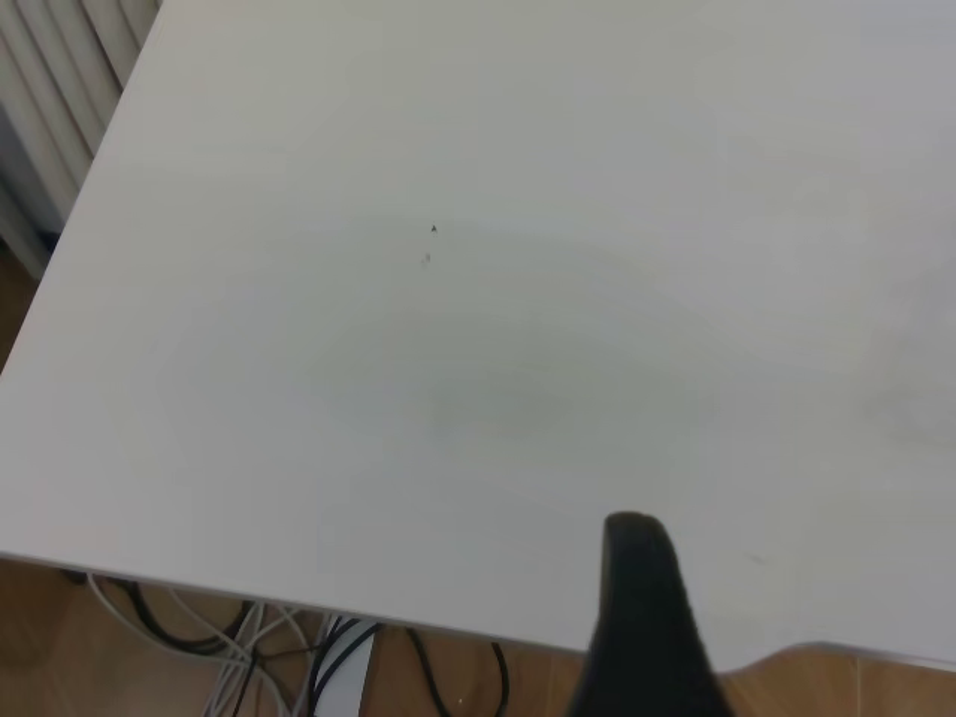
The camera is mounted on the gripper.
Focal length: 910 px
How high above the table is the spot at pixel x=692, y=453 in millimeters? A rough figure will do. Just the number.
0
